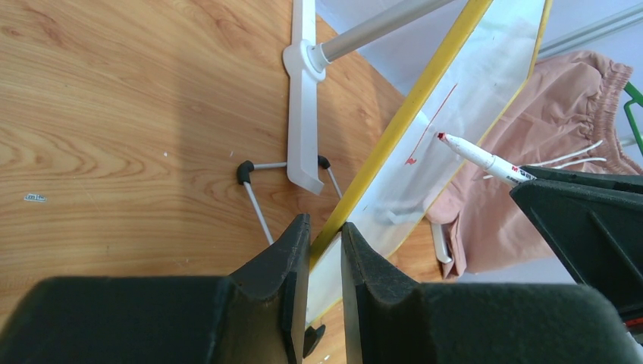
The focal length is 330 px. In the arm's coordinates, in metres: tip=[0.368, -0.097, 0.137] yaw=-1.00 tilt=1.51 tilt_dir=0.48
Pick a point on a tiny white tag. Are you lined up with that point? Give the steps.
Tiny white tag: at (32, 197)
Spot straight below the gripper: (325, 226)
Gap right in the image: about -0.085 m
Gap up in the image: about 0.015 m
Image right, in the arm's axes = (cos(yaw), sin(yaw)) = (cos(-1.00), sin(-1.00)) = (0.540, -0.841)
Image up, in the arm's axes = (-sin(yaw), cos(yaw)) = (0.841, 0.540)
Move = gap right * image right + gap up * image up = -0.085 * (0.540, -0.841) + 0.015 * (0.841, 0.540) = (-0.033, 0.080) m
Target = tip + move = (0.368, -0.097) + (-0.033, 0.080) = (0.335, -0.017) m
Length of the move = sqrt((-0.033)^2 + 0.080^2) = 0.087 m
Lined up (within 0.02 m)? 0.087 >= 0.02, so no
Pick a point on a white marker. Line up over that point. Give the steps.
White marker: at (490, 162)
Spot straight below the gripper: (325, 226)
Gap right in the image: about 0.050 m
Gap up in the image: about 0.037 m
Image right, in the arm's axes = (cos(yaw), sin(yaw)) = (cos(-1.00), sin(-1.00)) = (0.540, -0.841)
Image up, in the arm's axes = (-sin(yaw), cos(yaw)) = (0.841, 0.540)
Move = gap right * image right + gap up * image up = 0.050 * (0.540, -0.841) + 0.037 * (0.841, 0.540) = (0.058, -0.022) m
Target = tip + move = (0.368, -0.097) + (0.058, -0.022) = (0.426, -0.119) m
Length of the move = sqrt(0.058^2 + (-0.022)^2) = 0.062 m
Lined up before the move (within 0.02 m)? 0.062 >= 0.02, so no
